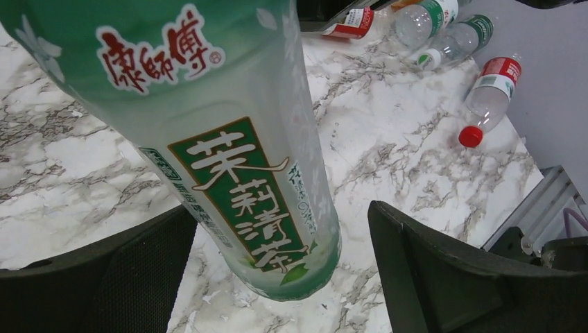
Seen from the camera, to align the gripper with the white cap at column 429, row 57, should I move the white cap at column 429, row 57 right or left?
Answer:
left
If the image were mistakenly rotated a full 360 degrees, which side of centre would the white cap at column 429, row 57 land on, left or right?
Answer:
right
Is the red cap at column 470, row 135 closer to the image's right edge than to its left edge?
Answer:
yes
